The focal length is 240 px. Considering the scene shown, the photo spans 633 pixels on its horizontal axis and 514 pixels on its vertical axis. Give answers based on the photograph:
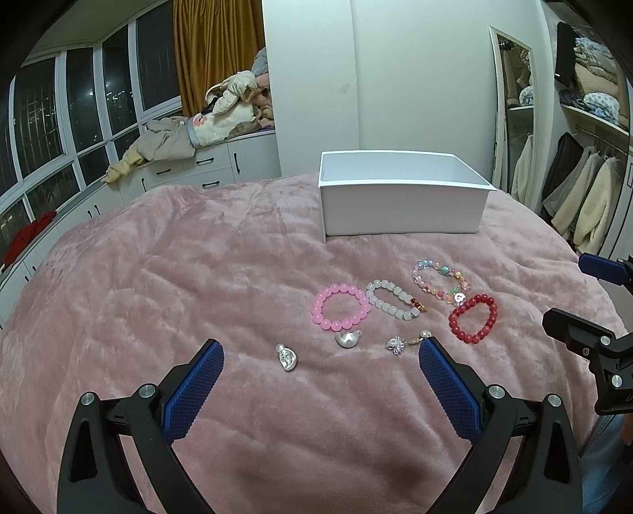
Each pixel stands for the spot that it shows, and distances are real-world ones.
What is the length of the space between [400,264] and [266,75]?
138.4 cm

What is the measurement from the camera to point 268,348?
0.820 feet

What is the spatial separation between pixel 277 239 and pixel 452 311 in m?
0.287

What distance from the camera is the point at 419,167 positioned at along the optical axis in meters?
0.445

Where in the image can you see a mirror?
[514,110]

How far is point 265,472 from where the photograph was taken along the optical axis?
14.7 centimetres

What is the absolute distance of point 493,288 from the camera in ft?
0.901

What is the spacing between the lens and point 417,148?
110.2cm

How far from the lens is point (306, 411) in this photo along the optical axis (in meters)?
0.192

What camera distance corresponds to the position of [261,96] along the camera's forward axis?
1.141m

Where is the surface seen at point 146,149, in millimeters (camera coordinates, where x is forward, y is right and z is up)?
(1172, -1150, 828)

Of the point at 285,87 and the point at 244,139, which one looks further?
the point at 244,139

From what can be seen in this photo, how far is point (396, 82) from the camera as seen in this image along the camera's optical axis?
862 millimetres

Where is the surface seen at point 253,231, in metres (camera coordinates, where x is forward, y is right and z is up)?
(0.418, -0.116, 0.075)

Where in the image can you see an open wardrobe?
(586, 158)

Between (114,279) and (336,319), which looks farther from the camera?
(114,279)

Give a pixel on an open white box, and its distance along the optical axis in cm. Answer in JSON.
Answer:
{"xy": [404, 193], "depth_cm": 33.0}

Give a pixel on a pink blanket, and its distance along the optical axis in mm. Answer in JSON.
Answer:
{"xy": [198, 276], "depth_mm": 332}

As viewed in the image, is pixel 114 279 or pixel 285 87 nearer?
pixel 114 279

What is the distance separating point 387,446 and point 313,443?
6.3 centimetres

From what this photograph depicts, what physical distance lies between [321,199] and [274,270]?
4.91 inches
